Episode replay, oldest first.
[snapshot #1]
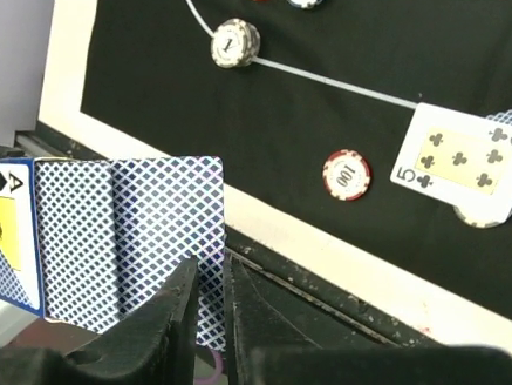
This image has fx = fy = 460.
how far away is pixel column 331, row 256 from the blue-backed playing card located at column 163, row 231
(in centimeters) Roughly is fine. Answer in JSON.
{"estimate_cm": 27}
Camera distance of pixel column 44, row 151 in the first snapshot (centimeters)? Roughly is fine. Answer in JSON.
{"estimate_cm": 64}
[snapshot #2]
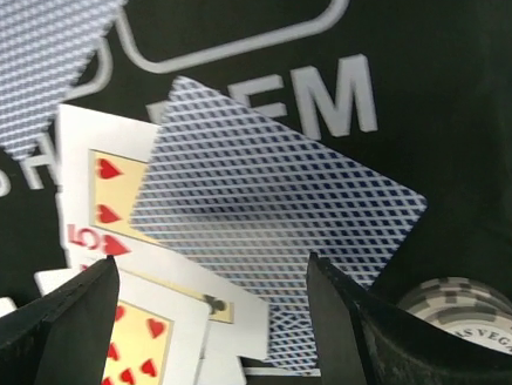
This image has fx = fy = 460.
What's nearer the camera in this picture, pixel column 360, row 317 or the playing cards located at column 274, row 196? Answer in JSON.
{"estimate": "pixel column 360, row 317"}
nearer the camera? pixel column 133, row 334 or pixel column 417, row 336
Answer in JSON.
{"estimate": "pixel column 417, row 336"}
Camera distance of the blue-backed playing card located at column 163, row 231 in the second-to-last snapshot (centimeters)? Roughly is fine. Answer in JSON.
{"estimate_cm": 15}
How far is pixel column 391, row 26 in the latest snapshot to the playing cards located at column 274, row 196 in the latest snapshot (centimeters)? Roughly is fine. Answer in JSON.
{"estimate_cm": 6}
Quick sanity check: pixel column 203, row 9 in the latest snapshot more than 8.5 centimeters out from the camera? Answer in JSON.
{"estimate": true}
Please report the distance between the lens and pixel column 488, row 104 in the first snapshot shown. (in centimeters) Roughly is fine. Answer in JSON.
{"estimate_cm": 33}
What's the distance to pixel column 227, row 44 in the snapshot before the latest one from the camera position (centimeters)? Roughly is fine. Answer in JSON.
{"estimate_cm": 42}
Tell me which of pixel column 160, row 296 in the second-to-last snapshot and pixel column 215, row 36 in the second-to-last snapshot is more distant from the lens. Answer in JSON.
{"estimate": "pixel column 215, row 36 in the second-to-last snapshot"}
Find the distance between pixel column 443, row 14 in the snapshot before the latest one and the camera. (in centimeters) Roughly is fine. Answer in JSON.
{"estimate_cm": 34}
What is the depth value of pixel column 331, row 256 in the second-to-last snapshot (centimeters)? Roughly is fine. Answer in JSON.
{"estimate_cm": 41}
